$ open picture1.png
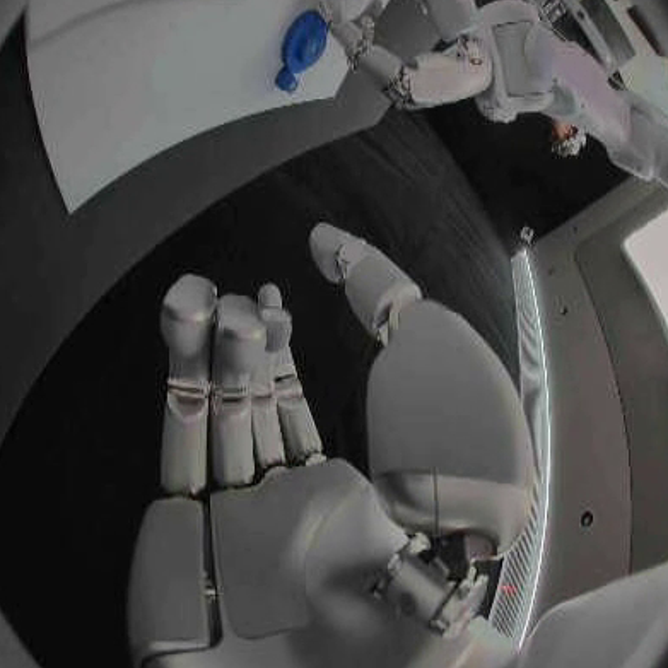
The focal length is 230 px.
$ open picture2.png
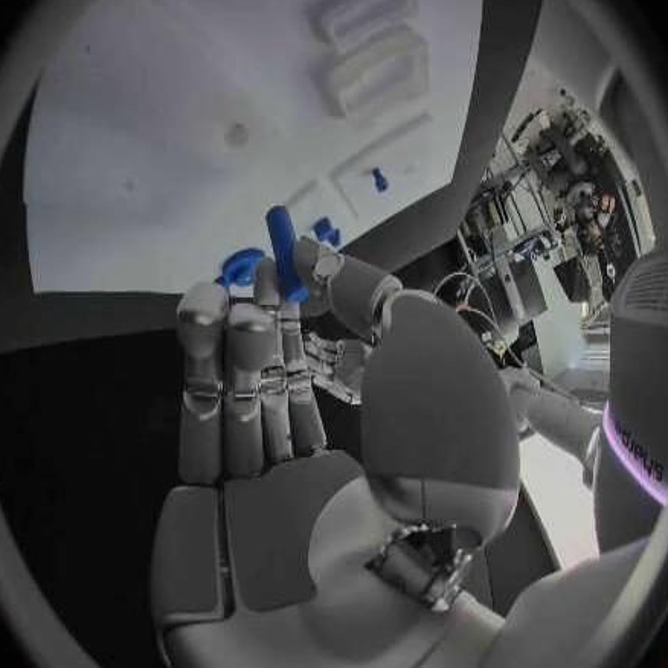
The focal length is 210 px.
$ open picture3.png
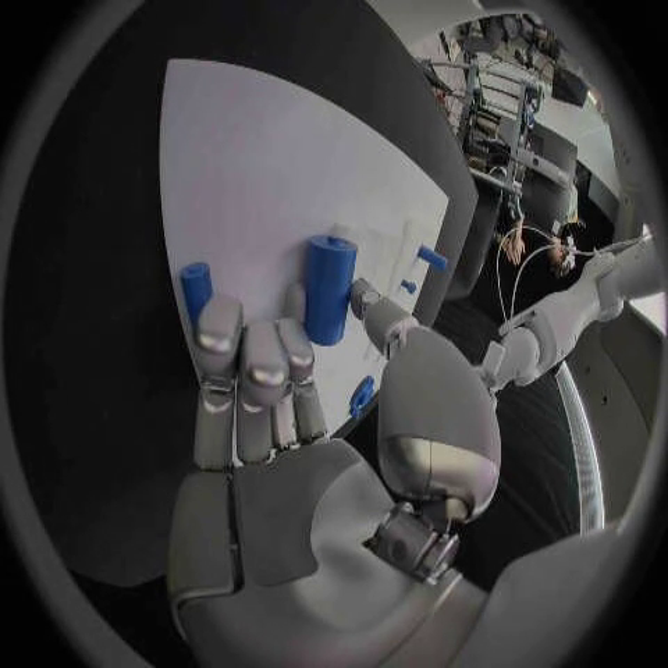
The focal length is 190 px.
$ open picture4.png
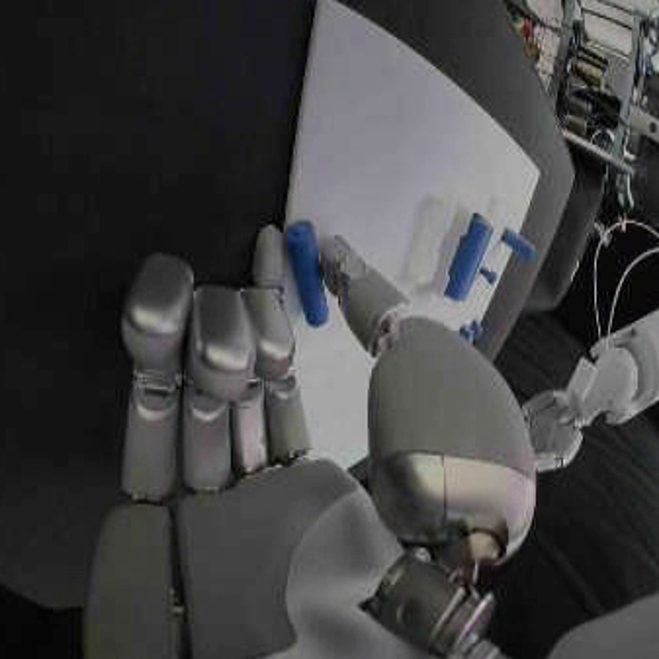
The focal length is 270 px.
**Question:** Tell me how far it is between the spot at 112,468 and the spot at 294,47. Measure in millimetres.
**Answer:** 238

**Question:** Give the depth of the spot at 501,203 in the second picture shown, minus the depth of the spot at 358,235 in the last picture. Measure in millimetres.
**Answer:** 789

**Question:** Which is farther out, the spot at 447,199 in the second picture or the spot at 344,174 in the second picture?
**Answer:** spot at 447,199 in the second picture

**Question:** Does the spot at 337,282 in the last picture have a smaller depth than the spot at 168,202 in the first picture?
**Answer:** Yes

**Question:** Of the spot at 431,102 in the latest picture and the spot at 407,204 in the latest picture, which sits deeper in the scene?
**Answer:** spot at 407,204 in the latest picture

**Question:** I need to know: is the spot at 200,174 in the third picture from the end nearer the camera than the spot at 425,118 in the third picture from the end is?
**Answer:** Yes

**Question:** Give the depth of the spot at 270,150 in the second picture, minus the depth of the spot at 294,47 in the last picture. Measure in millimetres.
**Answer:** 44

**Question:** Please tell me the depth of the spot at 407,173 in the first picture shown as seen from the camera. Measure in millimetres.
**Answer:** 1384

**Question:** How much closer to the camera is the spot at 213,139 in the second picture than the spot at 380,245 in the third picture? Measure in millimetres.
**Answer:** 86

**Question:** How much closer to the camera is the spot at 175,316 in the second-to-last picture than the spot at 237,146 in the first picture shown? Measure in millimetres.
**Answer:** 160

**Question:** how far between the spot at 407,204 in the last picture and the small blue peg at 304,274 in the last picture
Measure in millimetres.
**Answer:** 91

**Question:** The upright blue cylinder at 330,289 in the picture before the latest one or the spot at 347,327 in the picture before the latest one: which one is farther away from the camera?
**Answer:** spot at 347,327 in the picture before the latest one

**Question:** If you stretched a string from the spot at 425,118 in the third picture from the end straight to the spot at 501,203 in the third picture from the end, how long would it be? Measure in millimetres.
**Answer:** 1361

